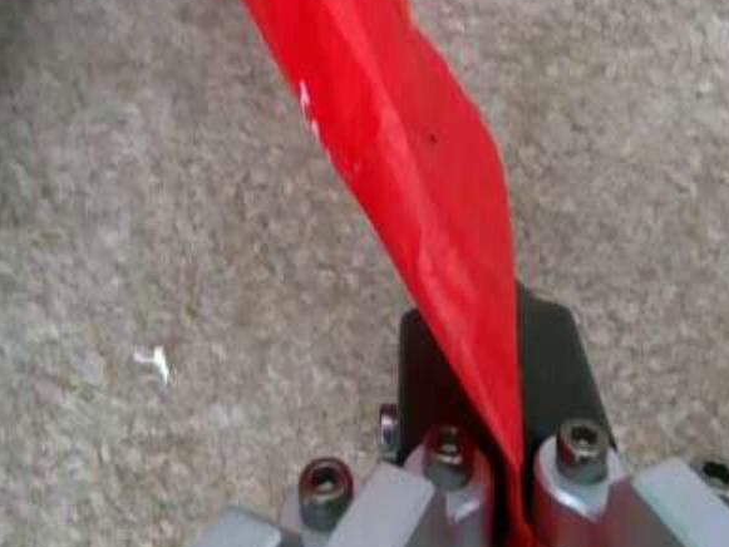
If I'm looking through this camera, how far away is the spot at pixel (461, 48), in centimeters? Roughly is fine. 14 cm.
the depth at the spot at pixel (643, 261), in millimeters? 130 mm.
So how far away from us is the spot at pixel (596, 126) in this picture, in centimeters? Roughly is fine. 14 cm.
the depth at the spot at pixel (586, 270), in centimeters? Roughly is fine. 13 cm.
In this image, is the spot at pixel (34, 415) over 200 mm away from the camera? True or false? False.
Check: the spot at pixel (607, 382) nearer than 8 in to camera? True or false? True.
